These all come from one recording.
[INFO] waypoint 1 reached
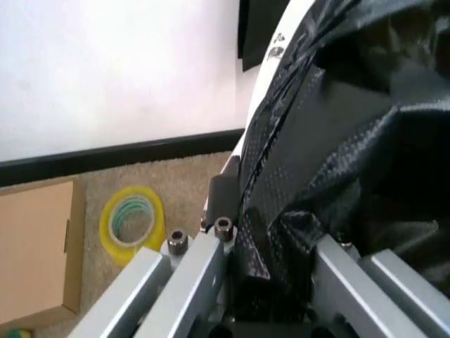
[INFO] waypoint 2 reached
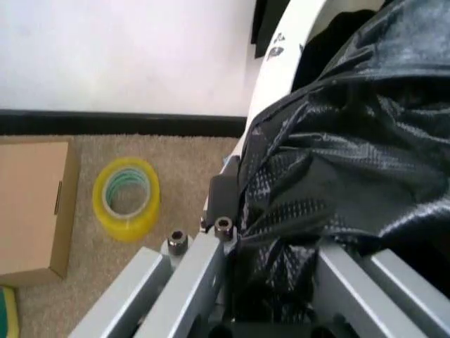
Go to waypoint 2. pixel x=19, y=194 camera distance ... 38 cm
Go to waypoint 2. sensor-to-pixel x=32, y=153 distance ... 41 cm
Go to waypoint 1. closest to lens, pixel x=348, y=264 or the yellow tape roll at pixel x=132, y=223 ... Pixel x=348, y=264
